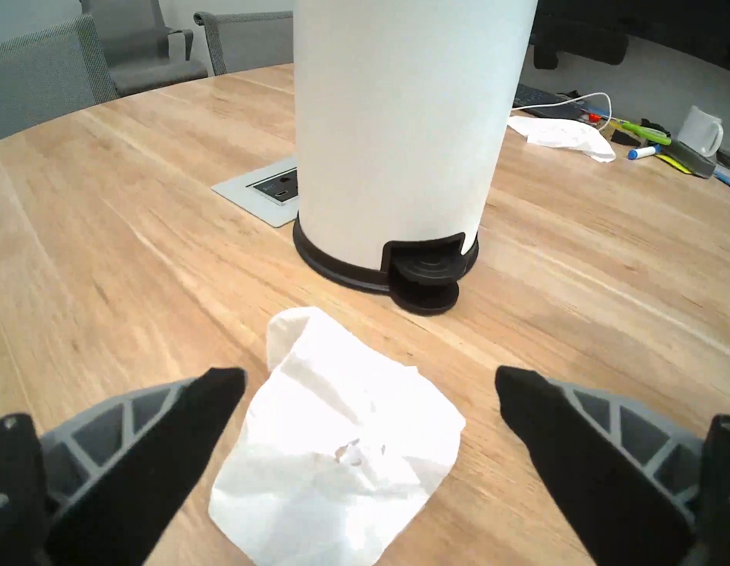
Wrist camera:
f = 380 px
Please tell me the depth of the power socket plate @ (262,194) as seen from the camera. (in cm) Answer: 41.8 centimetres.
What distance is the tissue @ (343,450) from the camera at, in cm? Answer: It's 17.1 centimetres away.
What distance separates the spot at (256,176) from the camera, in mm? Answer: It's 452 millimetres away.
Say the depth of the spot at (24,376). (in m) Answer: About 0.221 metres from the camera.
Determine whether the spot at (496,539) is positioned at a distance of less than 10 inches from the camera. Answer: yes
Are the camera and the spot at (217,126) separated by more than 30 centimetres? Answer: yes
